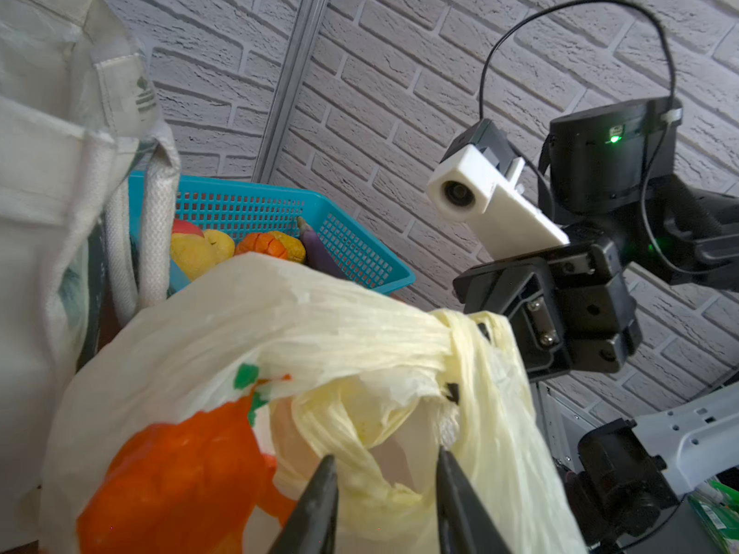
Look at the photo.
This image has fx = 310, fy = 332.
Q: Please tell me the depth of the spot at pixel <728, 61> as seen from the camera.
A: 436 mm.
Q: How far is the spot at pixel <684, 328> to the spot at pixel <229, 170>?
A: 958 mm.
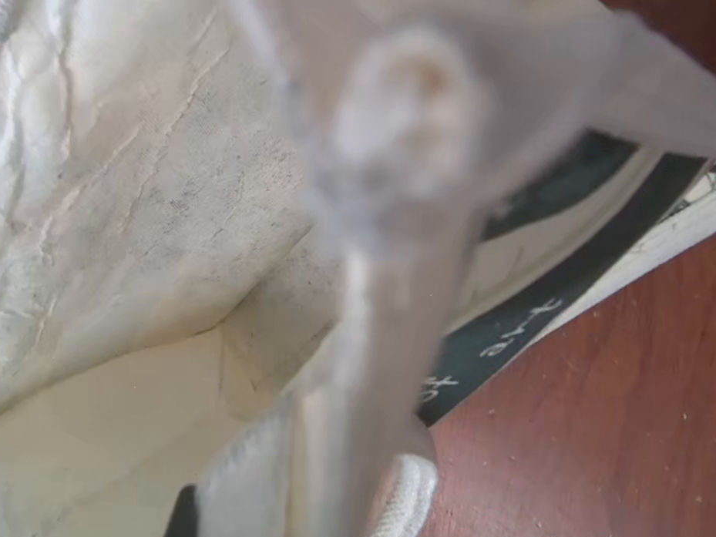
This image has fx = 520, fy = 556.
Q: Please tell me the depth of the spot at pixel <73, 30> as seen from the camera.
A: 112 mm.
Q: How far is the spot at pixel <73, 30> to the spot at pixel <249, 248>?
A: 155 mm.
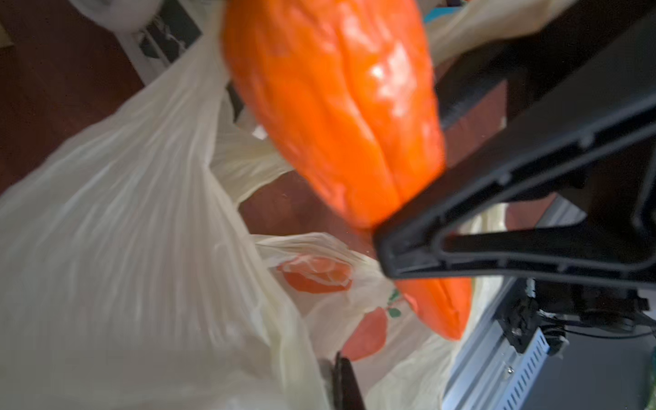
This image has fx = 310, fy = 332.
Q: Please tell me the depth of the spot at pixel <622, 208> as seen from the camera.
A: 74 mm.
Q: How far is the spot at pixel <427, 295> to the spot at pixel <633, 358>?
A: 788 mm.
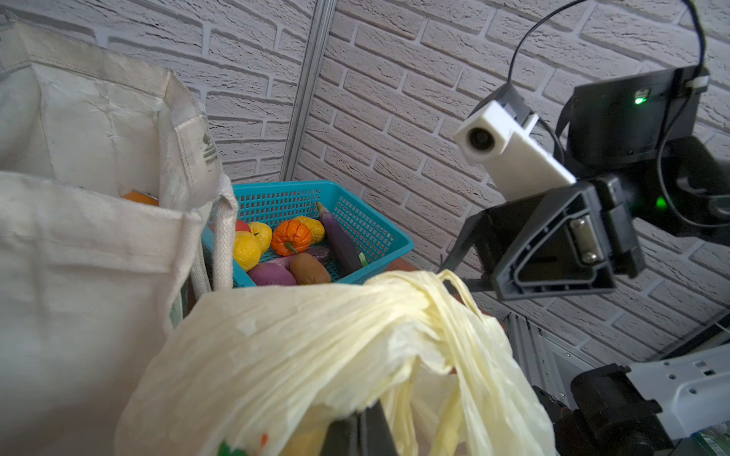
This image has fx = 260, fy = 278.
Q: Please tell me the depth of the spot at pixel <85, 79> as seen from the camera.
A: 271 mm.
Q: How far is the spot at pixel <353, 432> to the spot at pixel <85, 79>?
A: 408 mm.
